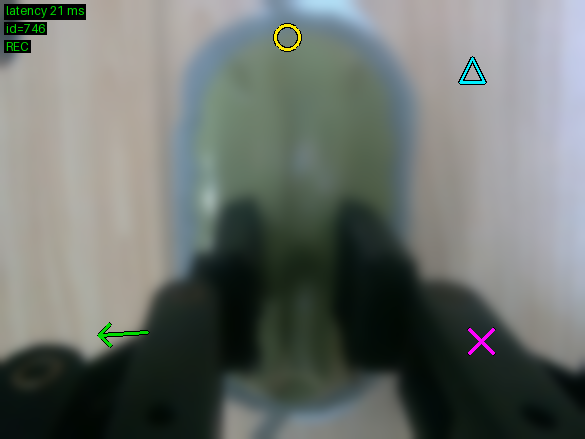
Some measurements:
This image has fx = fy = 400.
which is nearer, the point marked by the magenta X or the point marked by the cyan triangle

point marked by the magenta X

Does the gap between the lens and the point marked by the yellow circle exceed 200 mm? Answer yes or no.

No.

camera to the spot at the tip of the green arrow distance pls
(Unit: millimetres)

247

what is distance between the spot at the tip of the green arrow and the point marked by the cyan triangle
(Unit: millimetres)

250

